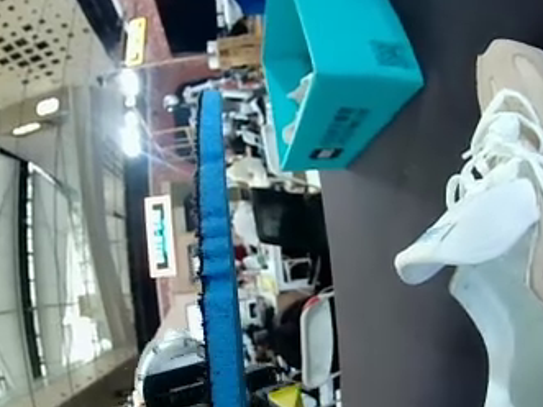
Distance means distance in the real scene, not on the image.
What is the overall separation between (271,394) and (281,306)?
7.878 ft

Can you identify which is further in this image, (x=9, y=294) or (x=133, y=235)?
(x=133, y=235)

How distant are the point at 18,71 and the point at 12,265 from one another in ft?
12.342

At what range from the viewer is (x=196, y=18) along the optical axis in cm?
564.4

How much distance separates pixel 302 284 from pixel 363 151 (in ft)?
7.137

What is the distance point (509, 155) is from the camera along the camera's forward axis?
166mm

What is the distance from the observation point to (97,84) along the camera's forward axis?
19.347 feet

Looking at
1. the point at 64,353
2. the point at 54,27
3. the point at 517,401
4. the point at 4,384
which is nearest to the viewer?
the point at 517,401

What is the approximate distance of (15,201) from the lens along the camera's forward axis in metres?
5.277

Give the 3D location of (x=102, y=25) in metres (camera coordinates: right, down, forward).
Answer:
(-3.001, -3.607, 5.422)

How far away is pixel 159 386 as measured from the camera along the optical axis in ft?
0.729

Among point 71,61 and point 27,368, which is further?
point 71,61

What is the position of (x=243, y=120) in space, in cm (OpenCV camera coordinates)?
(-38.4, -123.0, 498.2)

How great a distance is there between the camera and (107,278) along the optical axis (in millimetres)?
6396

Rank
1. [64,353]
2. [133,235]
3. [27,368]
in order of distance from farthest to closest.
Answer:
[133,235] → [64,353] → [27,368]

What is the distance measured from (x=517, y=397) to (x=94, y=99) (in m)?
7.145

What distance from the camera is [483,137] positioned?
0.195 meters

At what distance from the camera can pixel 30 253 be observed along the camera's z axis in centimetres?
510.5

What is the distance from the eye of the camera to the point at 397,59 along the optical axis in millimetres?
387

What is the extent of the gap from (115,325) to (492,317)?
7.563m

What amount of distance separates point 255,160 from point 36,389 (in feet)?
17.852

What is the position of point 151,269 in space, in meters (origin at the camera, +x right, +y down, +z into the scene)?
(-2.480, 1.323, 6.760)

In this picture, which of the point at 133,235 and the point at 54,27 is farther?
the point at 133,235
